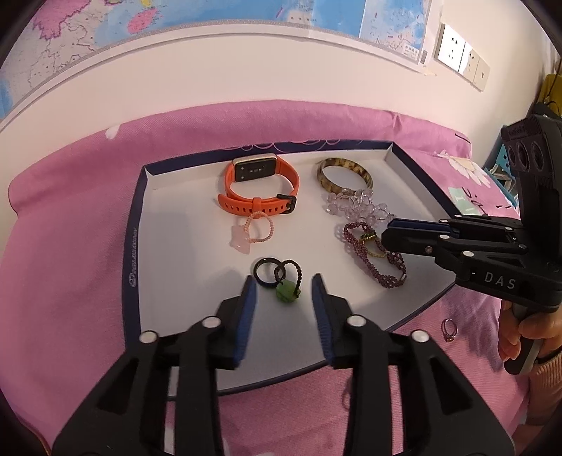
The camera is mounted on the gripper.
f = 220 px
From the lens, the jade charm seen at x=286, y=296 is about 5.1 in away.
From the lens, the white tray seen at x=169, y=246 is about 5.9 in away.
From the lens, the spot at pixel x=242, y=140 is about 10.2 in away.
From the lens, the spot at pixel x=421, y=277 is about 6.1 in away.
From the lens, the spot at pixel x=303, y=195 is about 7.8 in away.
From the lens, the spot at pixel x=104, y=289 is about 4.6 in away.
